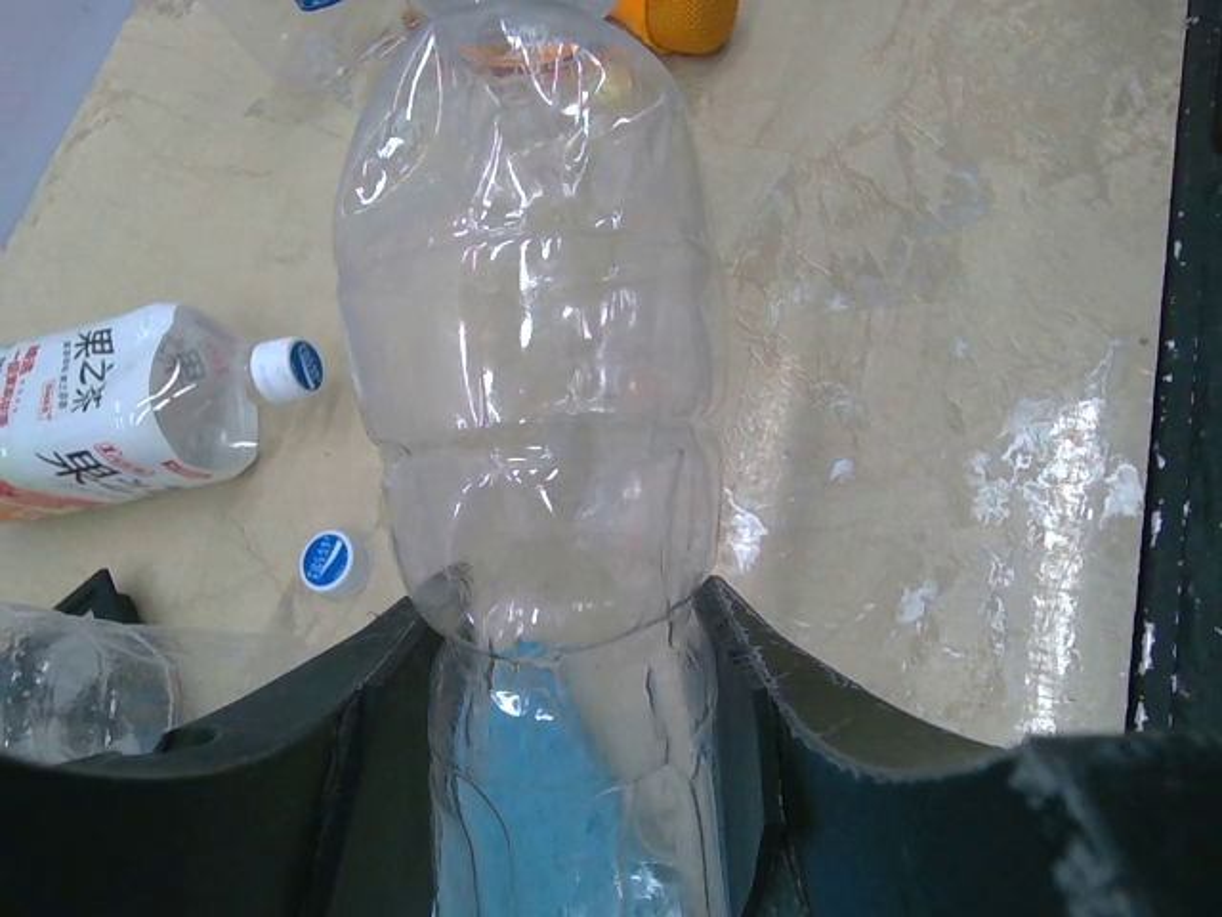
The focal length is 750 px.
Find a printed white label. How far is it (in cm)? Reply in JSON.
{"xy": [83, 440], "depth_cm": 33.5}
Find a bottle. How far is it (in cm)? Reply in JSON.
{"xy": [134, 405], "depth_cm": 33.2}
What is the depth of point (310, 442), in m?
0.386
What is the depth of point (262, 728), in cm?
7.5
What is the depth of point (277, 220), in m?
0.449
